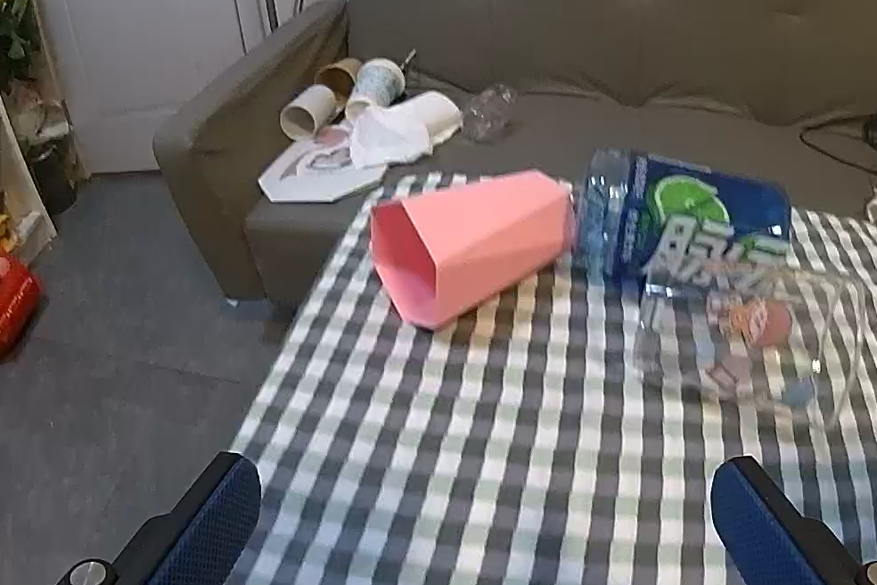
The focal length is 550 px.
Which horizontal direction in the image must a gripper holding the blue bottle at (683, 228) go to deliver it to the pink cup, right or left?
a. left
b. right
=> a
Someone named the side of the pink cup that the blue bottle at (683, 228) is on and got it right. Which side did they name, right or left?
a. left
b. right
=> b
